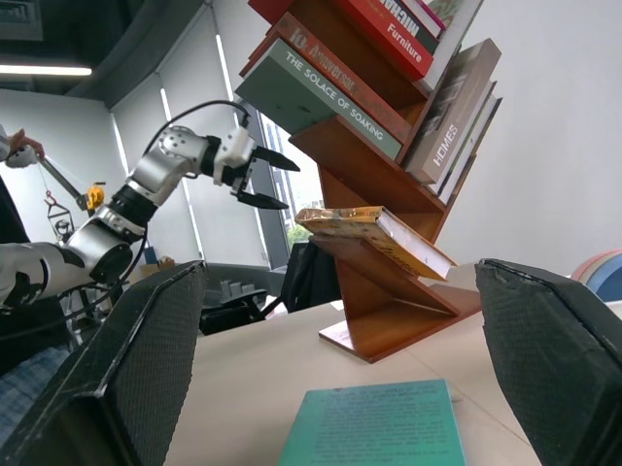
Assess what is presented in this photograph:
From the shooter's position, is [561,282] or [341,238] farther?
[341,238]

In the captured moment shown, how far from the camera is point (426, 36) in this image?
1.699ft

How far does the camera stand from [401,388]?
0.375 metres

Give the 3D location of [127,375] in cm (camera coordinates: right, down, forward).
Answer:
(-2.8, 2.3, 6.1)

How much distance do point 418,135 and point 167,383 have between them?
52.6 centimetres

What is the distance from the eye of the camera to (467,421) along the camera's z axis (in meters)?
0.346

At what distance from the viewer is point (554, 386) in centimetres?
6.8

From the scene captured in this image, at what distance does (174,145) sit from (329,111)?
0.213m

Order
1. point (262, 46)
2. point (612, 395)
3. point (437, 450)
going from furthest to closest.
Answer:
point (262, 46) > point (437, 450) > point (612, 395)

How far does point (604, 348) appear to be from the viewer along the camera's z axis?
6.0 centimetres

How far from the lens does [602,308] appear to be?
0.222 ft

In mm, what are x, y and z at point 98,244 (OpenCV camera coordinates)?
(-263, 14, 485)

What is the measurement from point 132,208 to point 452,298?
20.52 inches

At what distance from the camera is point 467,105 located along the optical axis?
20.95 inches

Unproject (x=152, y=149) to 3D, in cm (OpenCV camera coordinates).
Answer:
(-20.5, -11.3, 51.1)

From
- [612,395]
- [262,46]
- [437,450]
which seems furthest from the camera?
[262,46]

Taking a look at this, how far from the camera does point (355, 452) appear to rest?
0.302 meters

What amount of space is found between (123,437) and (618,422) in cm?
7.5

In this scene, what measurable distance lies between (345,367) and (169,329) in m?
0.464

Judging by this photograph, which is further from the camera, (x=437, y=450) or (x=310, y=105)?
(x=310, y=105)

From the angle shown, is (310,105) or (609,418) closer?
(609,418)

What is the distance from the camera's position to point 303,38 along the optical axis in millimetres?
444

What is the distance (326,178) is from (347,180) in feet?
0.124
